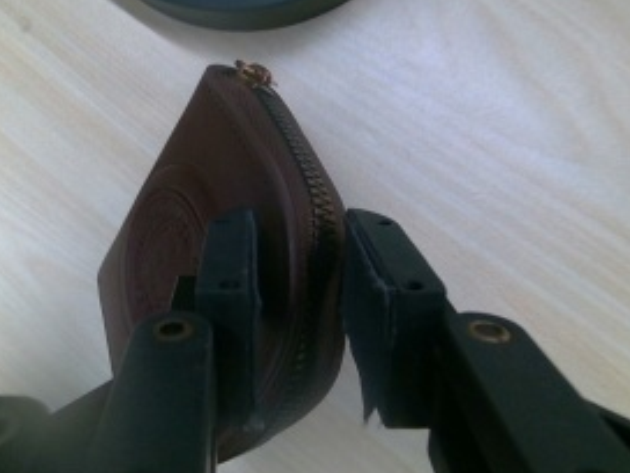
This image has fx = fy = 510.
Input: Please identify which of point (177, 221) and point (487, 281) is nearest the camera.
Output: point (177, 221)
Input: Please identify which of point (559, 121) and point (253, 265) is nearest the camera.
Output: point (253, 265)
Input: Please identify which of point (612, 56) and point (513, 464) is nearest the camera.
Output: point (513, 464)
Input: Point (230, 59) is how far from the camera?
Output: 18.9 cm
